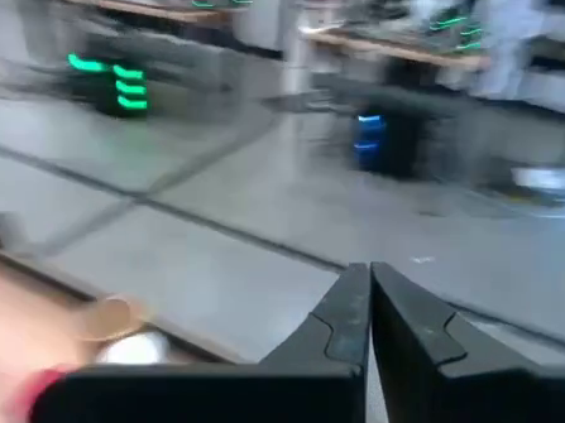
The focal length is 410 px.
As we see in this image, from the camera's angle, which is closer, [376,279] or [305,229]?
[376,279]

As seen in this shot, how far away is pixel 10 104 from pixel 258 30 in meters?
2.138

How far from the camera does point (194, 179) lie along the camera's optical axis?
8.160ft

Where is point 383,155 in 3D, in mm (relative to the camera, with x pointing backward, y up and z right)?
(-2591, 357, 652)

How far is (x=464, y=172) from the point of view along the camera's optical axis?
2799 mm

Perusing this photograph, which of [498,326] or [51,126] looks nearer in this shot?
[498,326]

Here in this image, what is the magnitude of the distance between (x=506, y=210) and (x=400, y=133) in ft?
2.681

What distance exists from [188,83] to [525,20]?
250.0 cm

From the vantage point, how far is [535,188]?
2.567m

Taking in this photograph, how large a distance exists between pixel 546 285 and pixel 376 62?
4.849ft

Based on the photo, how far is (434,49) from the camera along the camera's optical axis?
152.8 centimetres

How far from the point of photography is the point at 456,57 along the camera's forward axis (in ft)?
4.862

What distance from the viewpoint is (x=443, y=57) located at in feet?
4.904

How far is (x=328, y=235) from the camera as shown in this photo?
6.983ft

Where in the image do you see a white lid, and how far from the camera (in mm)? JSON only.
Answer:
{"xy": [133, 349], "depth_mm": 374}

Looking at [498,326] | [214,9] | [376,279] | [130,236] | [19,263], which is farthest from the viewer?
[214,9]

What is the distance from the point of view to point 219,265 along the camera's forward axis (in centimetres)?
188.7

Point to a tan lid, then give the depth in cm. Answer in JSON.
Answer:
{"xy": [111, 318], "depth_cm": 41.2}

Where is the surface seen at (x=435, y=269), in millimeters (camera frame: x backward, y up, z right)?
(-1923, -282, 743)
